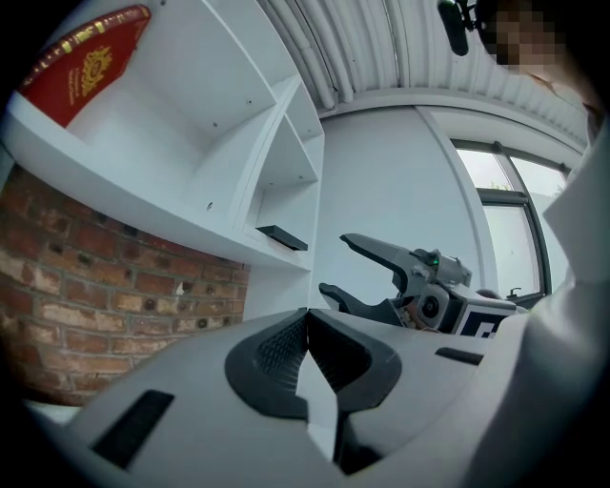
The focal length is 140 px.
What distance separates the point at (194, 285) from the camera? Roughly is fine. -> 38 centimeters
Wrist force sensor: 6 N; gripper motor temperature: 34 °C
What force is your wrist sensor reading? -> My wrist force sensor is reading 6 N.
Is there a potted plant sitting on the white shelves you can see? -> No, there is no potted plant on the shelves.
Camera distance of the point at (310, 313)? Roughly is fine. -> 10 centimeters
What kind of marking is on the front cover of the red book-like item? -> A gold emblem with lettering
Kindly provide the distance between the point at (355, 160) and the thin dark slab at pixel (282, 237). Roughly is fine. -> 97 centimeters
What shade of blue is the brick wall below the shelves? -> It's not blue; it's reddish-brown.
Tell me the distance from the viewpoint to the point at (305, 314). Roughly is fine. -> 10 centimeters
